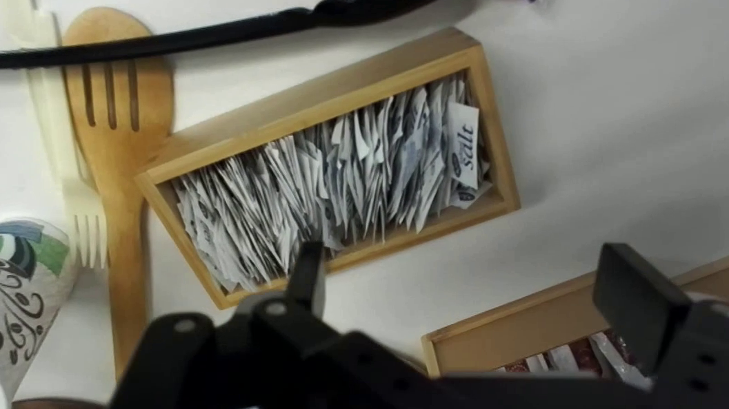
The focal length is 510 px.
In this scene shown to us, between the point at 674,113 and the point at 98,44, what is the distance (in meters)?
0.333

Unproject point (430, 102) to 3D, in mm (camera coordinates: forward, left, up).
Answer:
(245, -32, 49)

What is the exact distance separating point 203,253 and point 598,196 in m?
0.255

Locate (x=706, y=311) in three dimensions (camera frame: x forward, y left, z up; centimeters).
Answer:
(11.6, -7.8, -2.5)

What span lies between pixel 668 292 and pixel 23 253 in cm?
31.5

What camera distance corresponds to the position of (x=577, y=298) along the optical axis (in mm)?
359

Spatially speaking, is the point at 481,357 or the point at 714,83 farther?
the point at 481,357

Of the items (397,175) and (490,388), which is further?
(397,175)

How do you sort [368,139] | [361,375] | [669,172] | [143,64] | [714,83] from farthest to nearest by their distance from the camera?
[669,172] > [714,83] > [143,64] > [368,139] > [361,375]

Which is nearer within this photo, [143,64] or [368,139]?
[368,139]

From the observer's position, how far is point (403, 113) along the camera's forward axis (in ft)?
0.841

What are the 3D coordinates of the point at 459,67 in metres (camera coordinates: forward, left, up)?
(0.232, -0.043, 0.063)

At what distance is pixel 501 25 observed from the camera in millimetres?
284

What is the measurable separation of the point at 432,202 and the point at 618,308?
12.0 centimetres

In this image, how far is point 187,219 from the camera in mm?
260

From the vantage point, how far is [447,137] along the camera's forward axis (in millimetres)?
251

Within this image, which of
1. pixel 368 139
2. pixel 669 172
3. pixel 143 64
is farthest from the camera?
pixel 669 172

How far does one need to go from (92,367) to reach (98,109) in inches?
8.21

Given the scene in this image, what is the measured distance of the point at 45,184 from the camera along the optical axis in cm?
31.0

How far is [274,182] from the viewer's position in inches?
9.81

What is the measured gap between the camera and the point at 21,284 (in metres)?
0.271

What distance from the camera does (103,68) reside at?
0.896 ft

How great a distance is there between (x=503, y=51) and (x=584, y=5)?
4.9 centimetres
